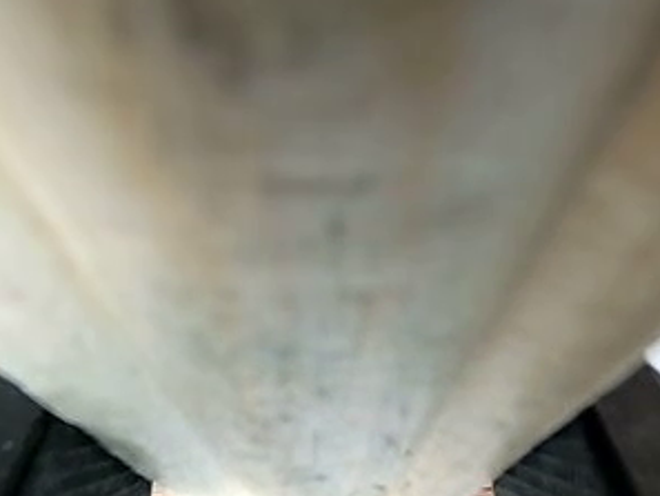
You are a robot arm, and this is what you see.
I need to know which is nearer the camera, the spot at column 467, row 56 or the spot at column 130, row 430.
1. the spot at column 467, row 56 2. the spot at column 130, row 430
1
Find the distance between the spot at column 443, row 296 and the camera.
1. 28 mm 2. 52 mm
2
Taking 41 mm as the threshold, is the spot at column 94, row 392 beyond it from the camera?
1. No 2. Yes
2
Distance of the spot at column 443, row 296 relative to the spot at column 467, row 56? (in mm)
21 mm.
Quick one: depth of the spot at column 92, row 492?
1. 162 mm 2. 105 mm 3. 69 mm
3
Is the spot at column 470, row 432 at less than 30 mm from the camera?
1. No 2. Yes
1
